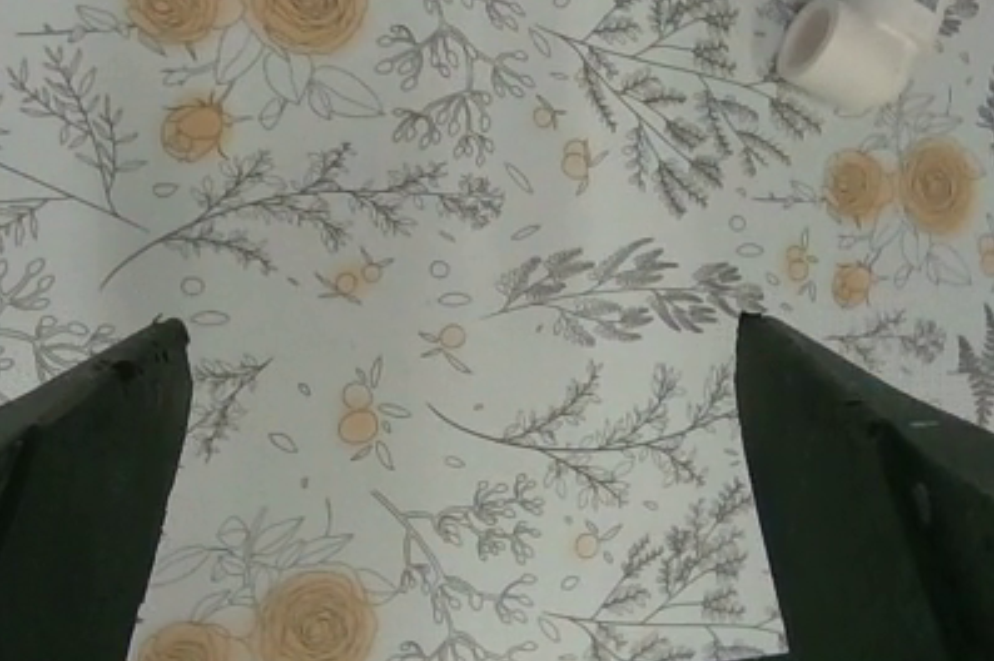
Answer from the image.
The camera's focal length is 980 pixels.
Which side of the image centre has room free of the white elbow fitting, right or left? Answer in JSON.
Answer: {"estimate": "left"}
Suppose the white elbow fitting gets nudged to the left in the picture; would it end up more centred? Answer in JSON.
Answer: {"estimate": "yes"}
